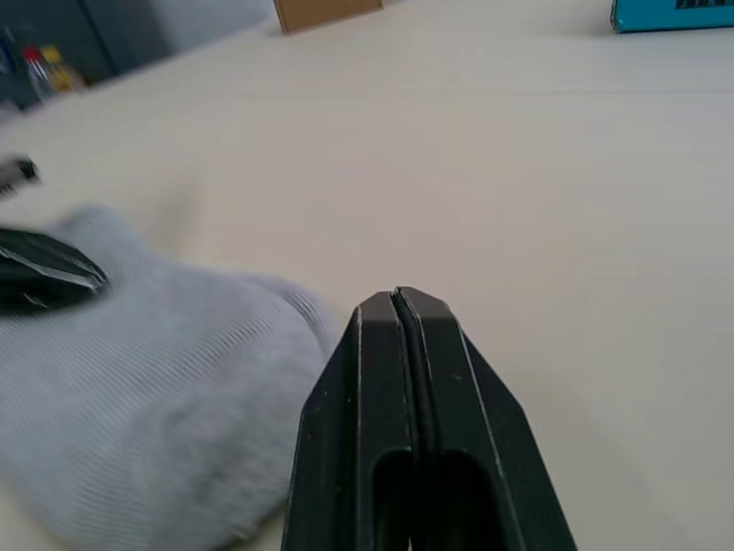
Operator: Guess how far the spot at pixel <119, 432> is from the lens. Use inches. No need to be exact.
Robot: 4
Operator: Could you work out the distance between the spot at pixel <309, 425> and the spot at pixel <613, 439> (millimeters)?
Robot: 75
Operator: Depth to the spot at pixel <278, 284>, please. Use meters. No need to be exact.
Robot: 0.15
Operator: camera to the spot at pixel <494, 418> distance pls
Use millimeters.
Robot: 60
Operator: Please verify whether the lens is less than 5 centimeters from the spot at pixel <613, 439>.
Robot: Nope
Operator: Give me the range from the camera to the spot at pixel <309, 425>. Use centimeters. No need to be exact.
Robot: 6
